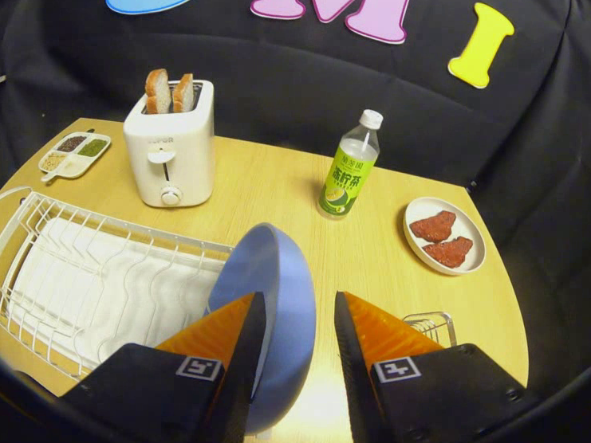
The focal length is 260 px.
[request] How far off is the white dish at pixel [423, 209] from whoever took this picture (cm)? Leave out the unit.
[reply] 48.5
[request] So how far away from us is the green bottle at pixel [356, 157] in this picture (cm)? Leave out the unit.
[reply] 34.1
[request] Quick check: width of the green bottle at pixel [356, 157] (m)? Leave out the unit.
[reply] 0.054
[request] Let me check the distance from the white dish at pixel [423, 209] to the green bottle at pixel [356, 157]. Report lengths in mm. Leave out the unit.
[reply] 239
